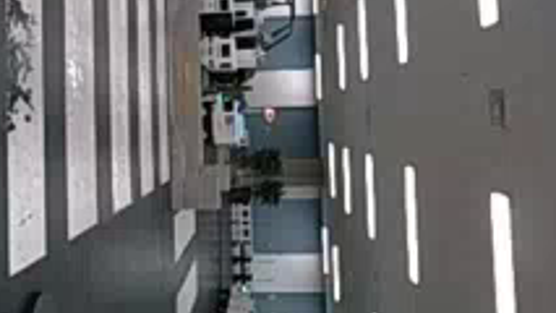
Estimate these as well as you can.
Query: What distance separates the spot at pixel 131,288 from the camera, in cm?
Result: About 454.0 cm
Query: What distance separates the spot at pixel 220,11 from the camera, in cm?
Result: About 911.0 cm
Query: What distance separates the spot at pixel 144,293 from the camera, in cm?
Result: About 506.9 cm
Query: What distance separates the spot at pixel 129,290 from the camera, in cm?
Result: About 447.0 cm
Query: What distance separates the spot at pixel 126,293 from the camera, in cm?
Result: About 440.4 cm
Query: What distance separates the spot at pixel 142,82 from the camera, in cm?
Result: About 505.9 cm
